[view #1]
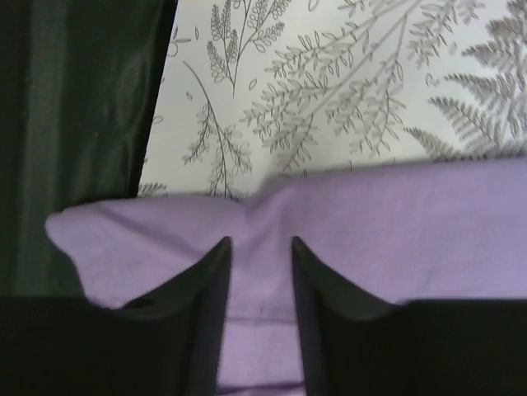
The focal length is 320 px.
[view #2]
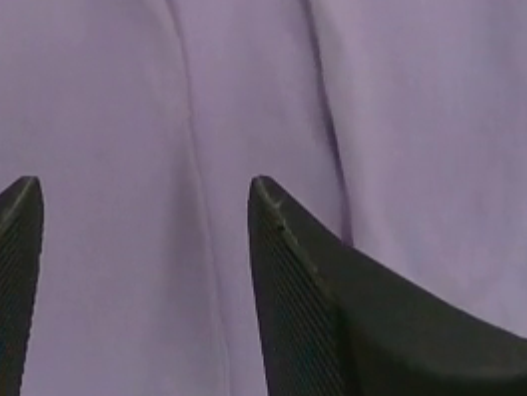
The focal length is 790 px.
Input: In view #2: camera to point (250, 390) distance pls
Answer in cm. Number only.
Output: 27.3
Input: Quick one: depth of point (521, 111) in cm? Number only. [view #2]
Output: 28.1
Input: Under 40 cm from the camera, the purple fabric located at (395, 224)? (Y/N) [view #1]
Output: Y
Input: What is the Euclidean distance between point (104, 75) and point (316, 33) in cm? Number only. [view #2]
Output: 7.4
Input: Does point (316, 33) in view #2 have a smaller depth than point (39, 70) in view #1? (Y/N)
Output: N
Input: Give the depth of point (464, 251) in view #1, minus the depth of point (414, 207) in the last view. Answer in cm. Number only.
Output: -8.5
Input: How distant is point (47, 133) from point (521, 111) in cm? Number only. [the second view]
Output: 16.2
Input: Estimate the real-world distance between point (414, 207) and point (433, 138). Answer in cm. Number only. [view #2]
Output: 2.4
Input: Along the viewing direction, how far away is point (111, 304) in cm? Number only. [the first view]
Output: 20.5
